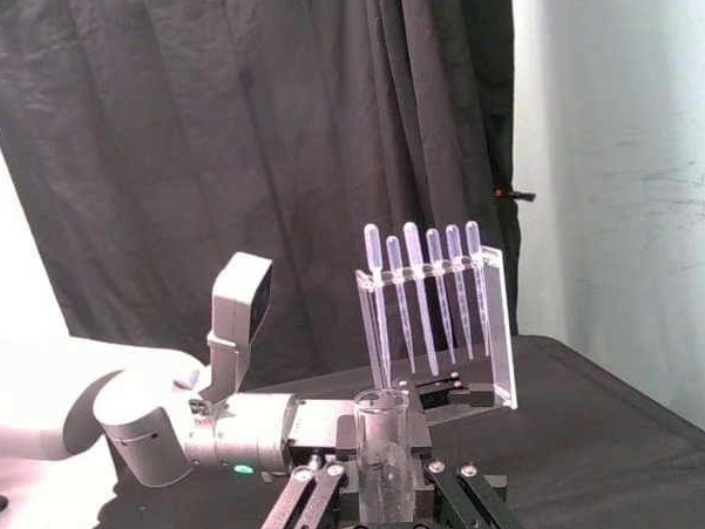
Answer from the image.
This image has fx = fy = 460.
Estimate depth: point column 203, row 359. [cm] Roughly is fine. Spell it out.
One hundred twenty-eight centimetres
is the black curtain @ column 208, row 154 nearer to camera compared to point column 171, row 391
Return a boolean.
False
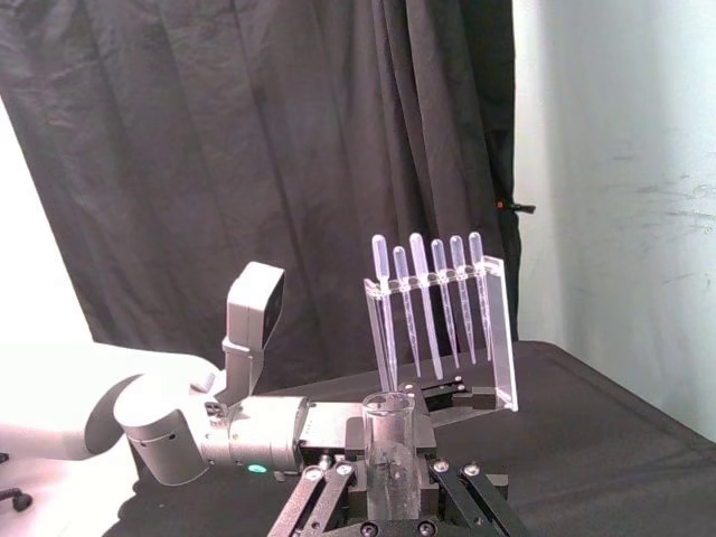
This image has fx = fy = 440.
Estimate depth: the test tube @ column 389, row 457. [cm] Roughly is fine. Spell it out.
Fifteen centimetres
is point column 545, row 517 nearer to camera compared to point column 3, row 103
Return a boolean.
True
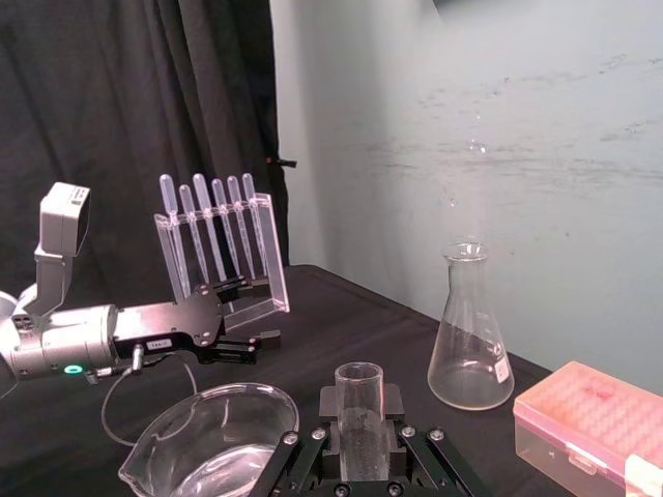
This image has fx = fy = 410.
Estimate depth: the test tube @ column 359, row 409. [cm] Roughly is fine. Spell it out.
Fifteen centimetres
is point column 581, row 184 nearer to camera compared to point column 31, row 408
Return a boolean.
False
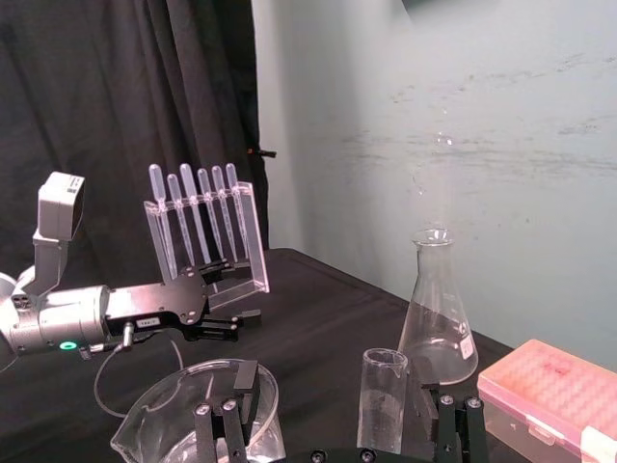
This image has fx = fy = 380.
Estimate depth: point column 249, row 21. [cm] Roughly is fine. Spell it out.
One hundred twelve centimetres
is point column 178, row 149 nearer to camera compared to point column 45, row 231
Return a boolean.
False
